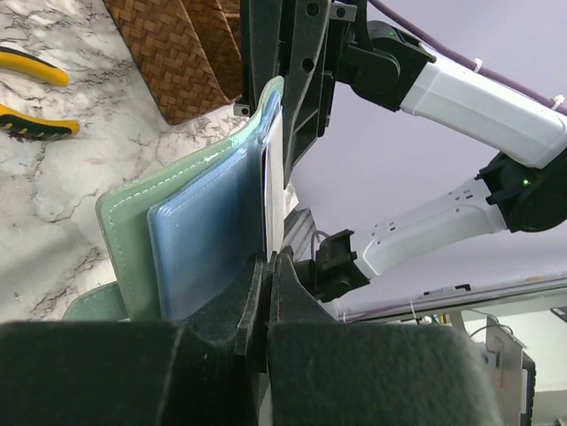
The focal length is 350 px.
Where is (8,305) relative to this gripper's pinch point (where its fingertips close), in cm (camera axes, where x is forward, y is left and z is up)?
(5.4, 15.8, -3.3)

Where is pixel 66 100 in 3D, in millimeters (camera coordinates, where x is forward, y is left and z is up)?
(277, 177, 94)

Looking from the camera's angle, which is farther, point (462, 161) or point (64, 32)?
point (462, 161)

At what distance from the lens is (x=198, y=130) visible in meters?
0.47

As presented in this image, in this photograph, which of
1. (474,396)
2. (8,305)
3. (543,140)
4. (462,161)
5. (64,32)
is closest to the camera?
(474,396)

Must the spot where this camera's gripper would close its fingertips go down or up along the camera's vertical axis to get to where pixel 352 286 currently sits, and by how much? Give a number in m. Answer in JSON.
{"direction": "down", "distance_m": 0.084}

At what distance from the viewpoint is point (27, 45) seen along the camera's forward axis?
0.26 metres

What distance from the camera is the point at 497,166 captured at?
16.51 inches

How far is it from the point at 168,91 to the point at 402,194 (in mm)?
576

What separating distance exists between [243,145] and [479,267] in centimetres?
80.6

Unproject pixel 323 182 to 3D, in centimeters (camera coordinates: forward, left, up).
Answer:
(82.4, -8.8, 8.3)

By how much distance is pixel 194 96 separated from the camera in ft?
1.23

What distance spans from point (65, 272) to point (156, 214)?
0.18 meters

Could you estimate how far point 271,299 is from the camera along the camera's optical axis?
93mm

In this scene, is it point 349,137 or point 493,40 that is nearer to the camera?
point 493,40

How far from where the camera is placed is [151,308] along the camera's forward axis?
0.13 metres

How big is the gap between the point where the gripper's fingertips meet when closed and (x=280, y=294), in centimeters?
5.4

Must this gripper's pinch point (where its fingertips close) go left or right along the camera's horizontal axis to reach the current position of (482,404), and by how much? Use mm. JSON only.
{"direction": "right", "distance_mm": 24}

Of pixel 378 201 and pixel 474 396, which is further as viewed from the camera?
pixel 378 201

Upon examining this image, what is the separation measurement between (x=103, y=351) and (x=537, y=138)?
430 mm

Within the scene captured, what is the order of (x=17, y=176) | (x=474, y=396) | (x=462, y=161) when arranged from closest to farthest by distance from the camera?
(x=474, y=396) → (x=17, y=176) → (x=462, y=161)

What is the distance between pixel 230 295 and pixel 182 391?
60 millimetres

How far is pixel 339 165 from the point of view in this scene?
2.634 feet

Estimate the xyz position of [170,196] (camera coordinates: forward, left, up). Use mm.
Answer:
(118, 39, 7)

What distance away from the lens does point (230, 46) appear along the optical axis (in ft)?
1.46

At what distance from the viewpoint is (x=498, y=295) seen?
77.0 cm

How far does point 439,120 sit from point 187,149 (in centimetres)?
28.9
